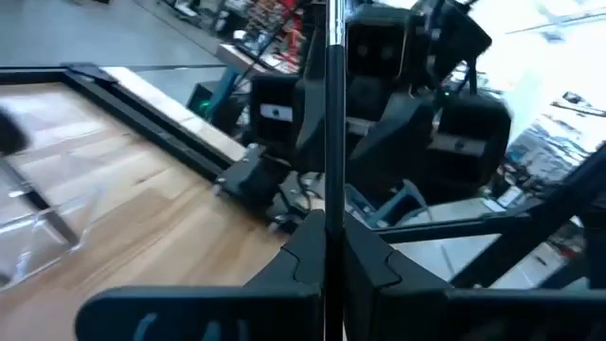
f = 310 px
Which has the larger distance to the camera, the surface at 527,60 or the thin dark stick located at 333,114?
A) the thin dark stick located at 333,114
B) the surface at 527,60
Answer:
B)
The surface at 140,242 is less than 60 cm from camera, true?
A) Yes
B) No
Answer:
A)
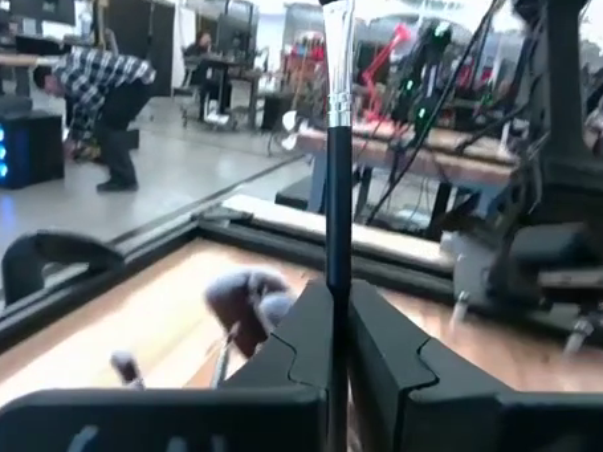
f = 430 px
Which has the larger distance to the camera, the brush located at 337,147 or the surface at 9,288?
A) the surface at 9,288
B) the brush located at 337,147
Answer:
A)
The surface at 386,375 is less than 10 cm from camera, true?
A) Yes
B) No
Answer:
A)
